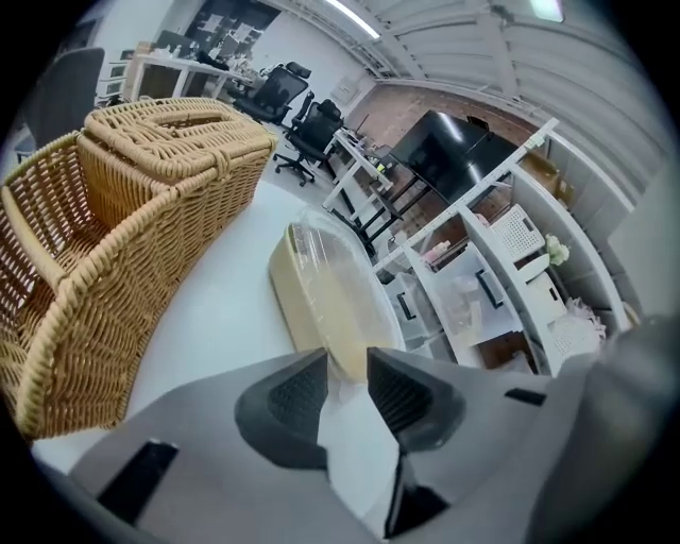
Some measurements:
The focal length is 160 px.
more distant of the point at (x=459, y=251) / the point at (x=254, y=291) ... the point at (x=459, y=251)
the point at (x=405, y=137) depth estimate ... 136 centimetres
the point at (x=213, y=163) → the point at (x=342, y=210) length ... 227 centimetres
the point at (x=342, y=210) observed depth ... 220 centimetres
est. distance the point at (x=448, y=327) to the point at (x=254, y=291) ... 80 centimetres
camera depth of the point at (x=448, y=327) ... 64 centimetres
